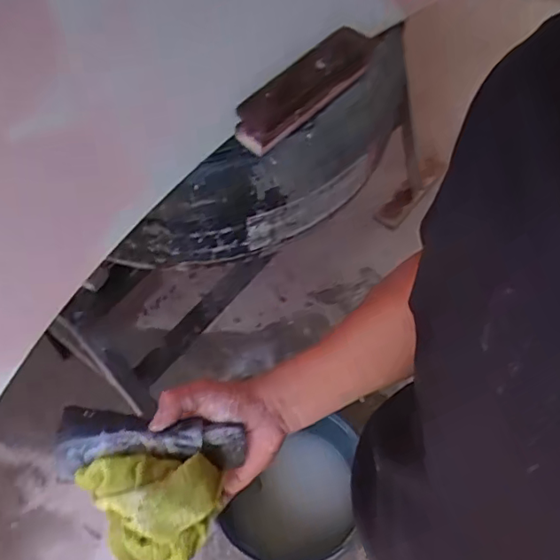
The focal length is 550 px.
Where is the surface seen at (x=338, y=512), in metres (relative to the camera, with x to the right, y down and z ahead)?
(0.105, 0.419, 0.983)

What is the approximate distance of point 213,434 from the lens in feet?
1.498

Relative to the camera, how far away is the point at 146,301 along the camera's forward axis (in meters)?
1.627

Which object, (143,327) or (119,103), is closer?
(119,103)

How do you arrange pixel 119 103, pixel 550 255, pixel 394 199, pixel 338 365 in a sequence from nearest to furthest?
pixel 550 255 → pixel 338 365 → pixel 119 103 → pixel 394 199

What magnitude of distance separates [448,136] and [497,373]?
1779 millimetres

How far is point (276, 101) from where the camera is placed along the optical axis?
2.474 ft

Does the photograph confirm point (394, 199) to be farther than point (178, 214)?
Yes

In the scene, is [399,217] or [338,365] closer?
[338,365]

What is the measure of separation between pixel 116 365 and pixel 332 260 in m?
0.812

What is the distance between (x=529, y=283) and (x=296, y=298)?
139.5 cm

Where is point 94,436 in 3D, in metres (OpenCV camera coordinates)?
(-0.148, 0.125, 0.435)

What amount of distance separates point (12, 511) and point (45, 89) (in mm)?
1087

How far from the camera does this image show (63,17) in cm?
48.8

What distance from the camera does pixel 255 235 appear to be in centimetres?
85.8

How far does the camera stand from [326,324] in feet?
5.274

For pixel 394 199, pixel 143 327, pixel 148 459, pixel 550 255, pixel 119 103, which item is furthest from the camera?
pixel 394 199

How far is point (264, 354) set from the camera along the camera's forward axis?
60.80 inches

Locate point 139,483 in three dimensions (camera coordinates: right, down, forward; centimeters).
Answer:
(-10.5, 15.2, 40.8)

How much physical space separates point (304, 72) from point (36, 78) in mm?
357

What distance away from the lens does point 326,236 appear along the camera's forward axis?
1633 mm

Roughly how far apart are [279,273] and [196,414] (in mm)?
1128

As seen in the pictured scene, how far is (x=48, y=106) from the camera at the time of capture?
731 mm
